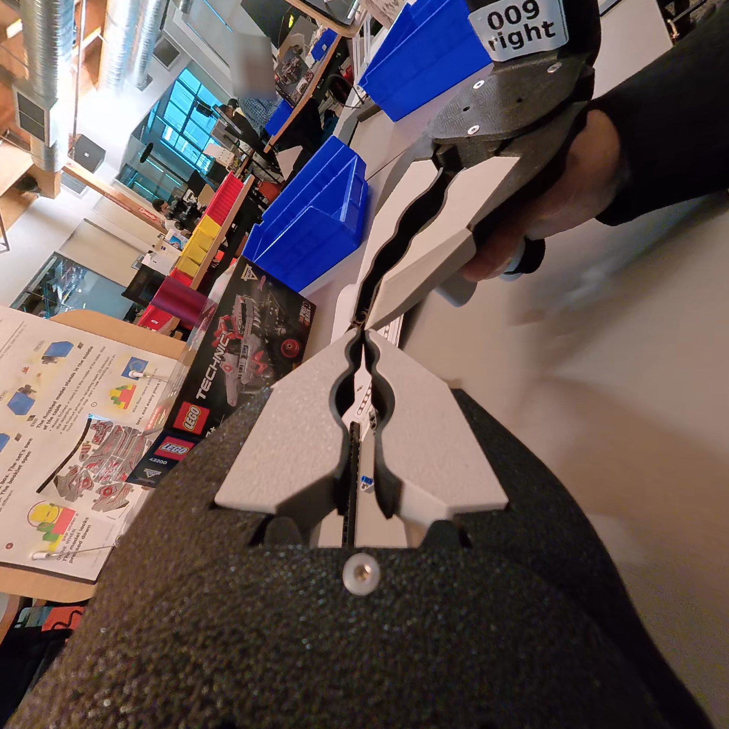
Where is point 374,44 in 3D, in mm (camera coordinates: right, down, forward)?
(39, -1290, 1232)

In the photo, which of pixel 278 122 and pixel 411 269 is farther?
pixel 278 122

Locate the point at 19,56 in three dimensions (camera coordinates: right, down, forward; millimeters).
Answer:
(-3852, -3437, 3412)

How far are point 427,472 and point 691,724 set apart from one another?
0.047m

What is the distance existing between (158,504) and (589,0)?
250 millimetres

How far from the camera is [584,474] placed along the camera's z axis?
0.572 ft

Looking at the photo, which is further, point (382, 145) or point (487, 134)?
point (382, 145)

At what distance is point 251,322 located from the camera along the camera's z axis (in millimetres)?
426

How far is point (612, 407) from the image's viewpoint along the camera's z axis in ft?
0.585

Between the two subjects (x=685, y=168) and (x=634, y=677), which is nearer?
(x=634, y=677)

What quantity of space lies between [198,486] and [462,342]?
247 mm

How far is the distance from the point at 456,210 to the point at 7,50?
5.965m

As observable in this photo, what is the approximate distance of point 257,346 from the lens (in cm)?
42.6

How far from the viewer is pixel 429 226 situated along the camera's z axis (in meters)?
0.146

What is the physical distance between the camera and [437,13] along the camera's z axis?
448 millimetres

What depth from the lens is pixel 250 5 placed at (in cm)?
444.8

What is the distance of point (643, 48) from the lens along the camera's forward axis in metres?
0.275

